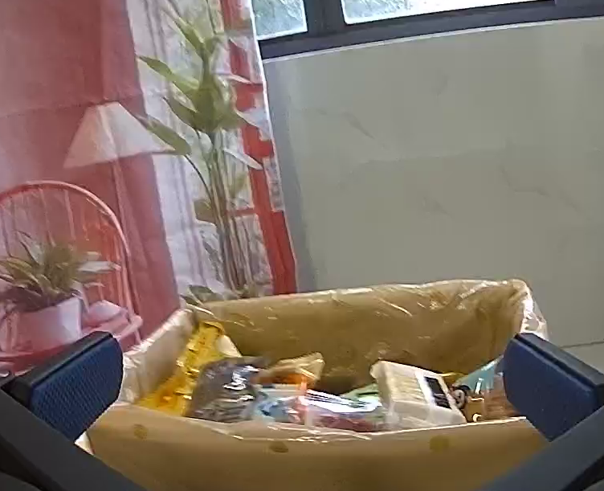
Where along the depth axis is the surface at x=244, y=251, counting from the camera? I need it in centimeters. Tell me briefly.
That's 144 cm.
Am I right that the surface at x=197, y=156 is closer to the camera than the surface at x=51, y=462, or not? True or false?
false
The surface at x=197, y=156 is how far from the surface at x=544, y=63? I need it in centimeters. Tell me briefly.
That's roughly 91 cm.
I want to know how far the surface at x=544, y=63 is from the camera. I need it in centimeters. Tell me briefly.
I'd estimate 142 cm.
